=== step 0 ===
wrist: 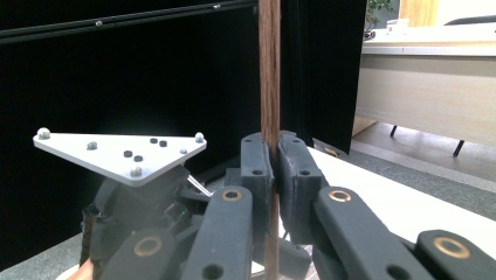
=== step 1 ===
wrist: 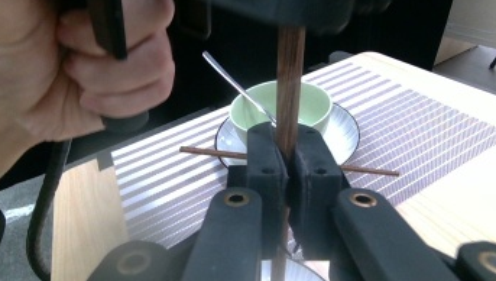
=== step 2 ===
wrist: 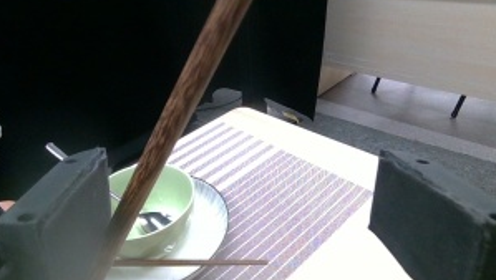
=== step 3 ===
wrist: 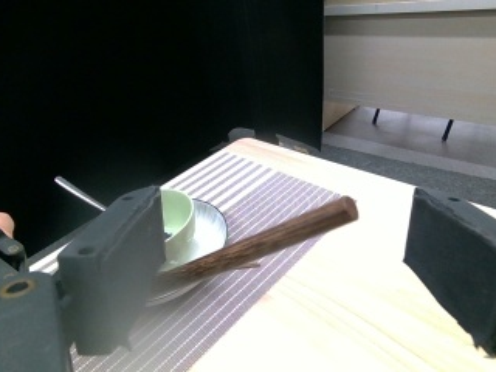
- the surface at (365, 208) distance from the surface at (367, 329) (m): 0.18
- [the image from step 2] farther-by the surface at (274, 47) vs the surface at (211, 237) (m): 1.17
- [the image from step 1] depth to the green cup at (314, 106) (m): 0.39
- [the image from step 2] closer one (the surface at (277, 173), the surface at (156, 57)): surface at (277, 173)
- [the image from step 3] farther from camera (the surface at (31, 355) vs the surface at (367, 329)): surface at (367, 329)
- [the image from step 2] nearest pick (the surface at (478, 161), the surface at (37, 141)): surface at (37, 141)
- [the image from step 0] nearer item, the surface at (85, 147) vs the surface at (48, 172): surface at (85, 147)
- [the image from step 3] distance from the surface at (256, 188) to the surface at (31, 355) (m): 0.49
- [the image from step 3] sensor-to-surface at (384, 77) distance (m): 1.54
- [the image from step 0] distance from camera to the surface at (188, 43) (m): 1.25
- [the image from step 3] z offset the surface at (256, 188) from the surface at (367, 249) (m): 0.15
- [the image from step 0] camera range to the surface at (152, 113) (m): 1.25
